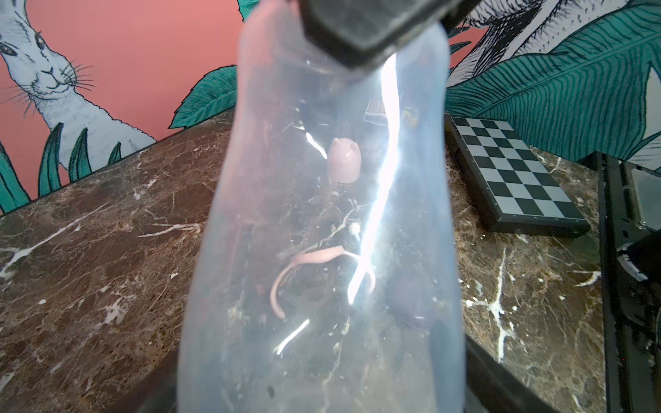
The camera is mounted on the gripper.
Operator: What's the depth of the surface at (199,23) in this frame, in millimeters? No need to be exact. Leave out the unit.
Robot: 454
Operator: Compare the surface at (497,162) with the surface at (171,197): which one is closer to the camera?
Robot: surface at (171,197)
Operator: what depth is the surface at (553,309) at
In millimeters, please. No need to be exact. Leave out the unit.
Robot: 296
Operator: In the actual world, the surface at (585,279) is how far from the surface at (171,197), in millimeters? No need to be exact. Leave out the unit.
Robot: 618
